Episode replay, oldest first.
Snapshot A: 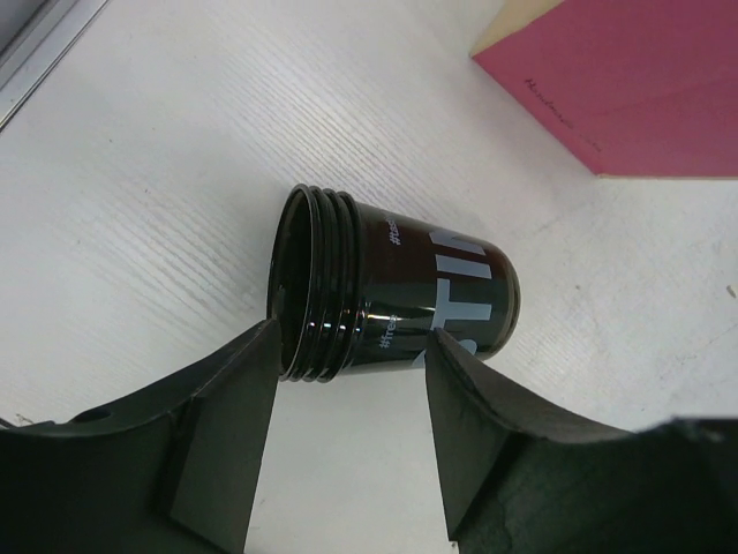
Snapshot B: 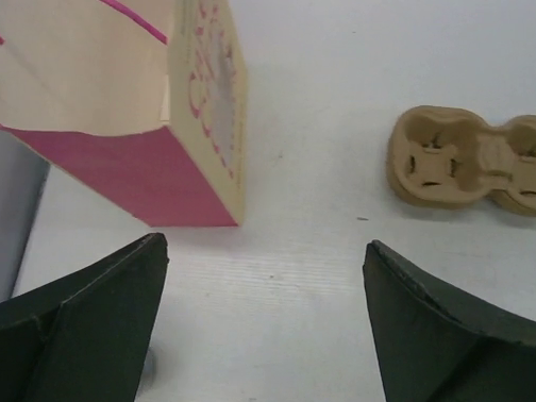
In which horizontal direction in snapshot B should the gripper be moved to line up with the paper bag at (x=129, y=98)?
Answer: Left
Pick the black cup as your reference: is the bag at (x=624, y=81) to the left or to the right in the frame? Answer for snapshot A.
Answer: Right
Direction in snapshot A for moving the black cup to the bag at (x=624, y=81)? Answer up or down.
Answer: Up
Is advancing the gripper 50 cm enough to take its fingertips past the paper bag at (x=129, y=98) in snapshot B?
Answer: Yes
